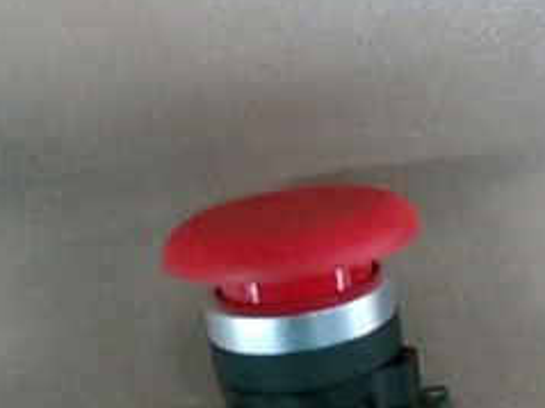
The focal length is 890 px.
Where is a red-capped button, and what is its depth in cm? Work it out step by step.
Position in the image: (281, 249)
Endpoints: (165, 265), (418, 229)
Span in the image = sqrt((418 - 165)^2 + (265 - 229)^2) = 256 px
Physical span ≈ 3.9 cm
Depth = focal length * physical span / span in the image = 890 * 3.9 / 256 = 13.6 cm
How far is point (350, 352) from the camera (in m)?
0.129
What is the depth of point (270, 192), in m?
0.157
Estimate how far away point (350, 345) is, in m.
0.129
